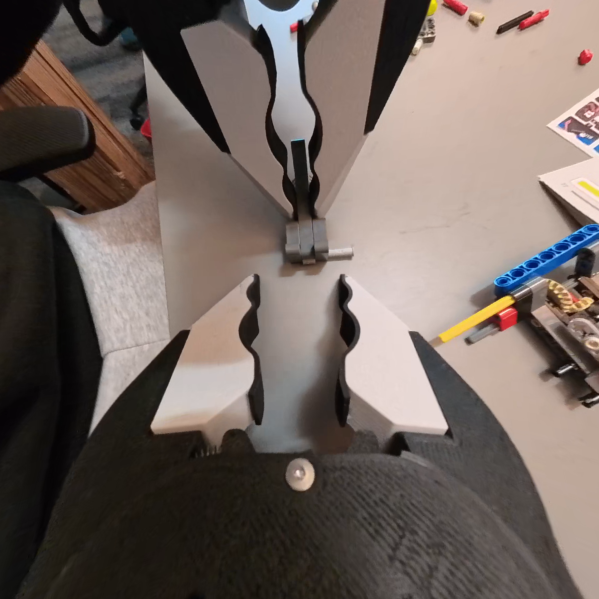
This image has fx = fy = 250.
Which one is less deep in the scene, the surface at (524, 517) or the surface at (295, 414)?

The surface at (524, 517).

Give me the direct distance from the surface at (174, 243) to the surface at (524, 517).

197 mm.

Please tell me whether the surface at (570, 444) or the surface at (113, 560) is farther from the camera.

The surface at (570, 444).

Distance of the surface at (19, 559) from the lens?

140 mm.

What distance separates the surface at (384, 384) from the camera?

72 mm.

